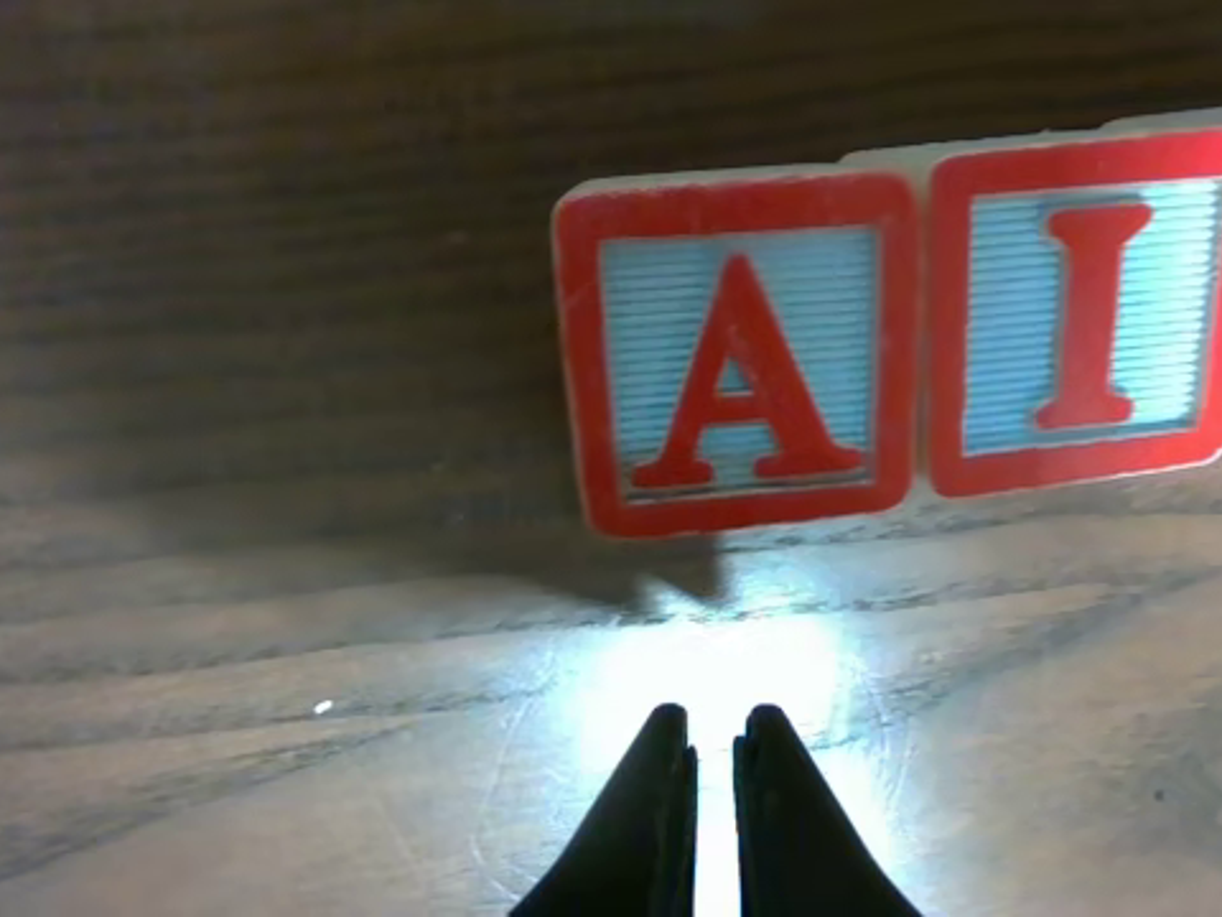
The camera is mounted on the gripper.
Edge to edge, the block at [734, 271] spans 2.9 centimetres.
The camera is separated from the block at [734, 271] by 6.7 centimetres.
